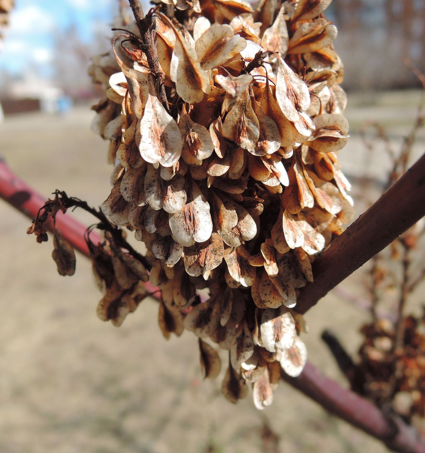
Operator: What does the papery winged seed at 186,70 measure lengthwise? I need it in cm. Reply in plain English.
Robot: The physical length of the papery winged seed at 186,70 comes to roughly 2.2 centimeters.
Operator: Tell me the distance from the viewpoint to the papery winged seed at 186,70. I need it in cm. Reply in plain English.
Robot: The range from the camera to the papery winged seed at 186,70 is 13.1 centimeters.
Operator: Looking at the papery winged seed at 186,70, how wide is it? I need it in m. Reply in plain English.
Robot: The estimated width of the papery winged seed at 186,70 is 0.007 meters.
